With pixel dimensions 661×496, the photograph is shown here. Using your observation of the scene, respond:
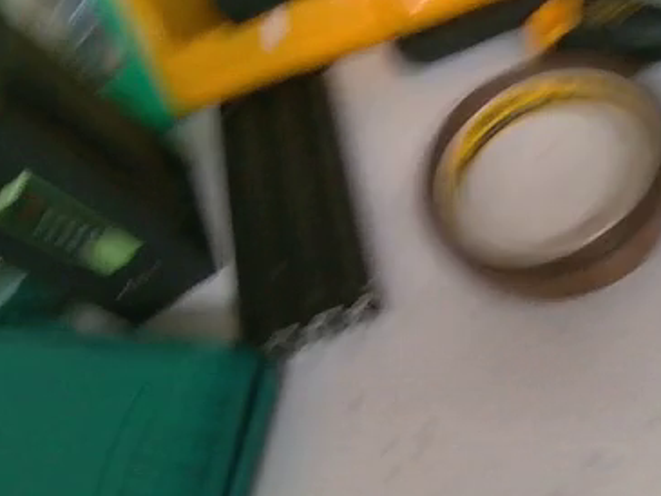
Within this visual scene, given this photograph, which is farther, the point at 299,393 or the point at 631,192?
the point at 299,393

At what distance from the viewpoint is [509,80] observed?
0.932 feet

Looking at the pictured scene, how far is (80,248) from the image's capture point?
1.027ft

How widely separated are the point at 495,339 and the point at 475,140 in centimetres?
8.5

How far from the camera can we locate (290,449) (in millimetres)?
281

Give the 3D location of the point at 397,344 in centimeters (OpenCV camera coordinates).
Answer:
(2.7, 3.8, 27.8)

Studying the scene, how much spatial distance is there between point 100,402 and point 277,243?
0.09 meters

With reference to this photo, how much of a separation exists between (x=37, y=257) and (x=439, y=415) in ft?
0.58

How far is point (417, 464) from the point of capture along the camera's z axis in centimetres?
25.1

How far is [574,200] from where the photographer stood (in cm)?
26.8

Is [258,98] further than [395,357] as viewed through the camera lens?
Yes

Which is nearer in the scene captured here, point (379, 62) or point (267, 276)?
point (267, 276)

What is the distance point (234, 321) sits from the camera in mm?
326

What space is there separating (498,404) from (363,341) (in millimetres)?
65

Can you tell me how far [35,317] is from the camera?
1.188 feet

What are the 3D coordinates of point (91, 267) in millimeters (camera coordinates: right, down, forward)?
(-102, 9, 322)

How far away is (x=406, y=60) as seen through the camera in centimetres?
33.7
